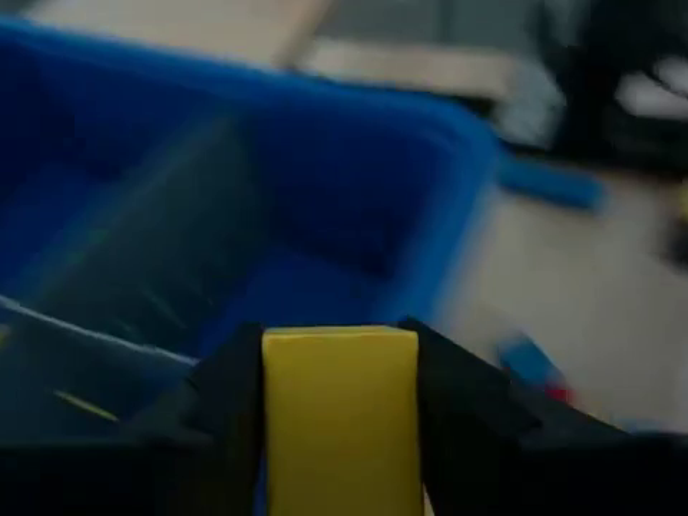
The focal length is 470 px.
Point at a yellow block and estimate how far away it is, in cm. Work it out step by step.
Location: (338, 370)
Edge pixels: (267, 424), (416, 420)
Apparent size = sqrt((416 - 267)^2 + (424 - 420)^2) = 149 px
True size: about 2.7 cm
Depth = focal length * true size / apparent size = 470 * 2.7 / 149 = 8.5 cm
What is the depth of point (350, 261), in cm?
43.7
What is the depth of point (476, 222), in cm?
24.4
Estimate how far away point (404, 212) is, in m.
0.34
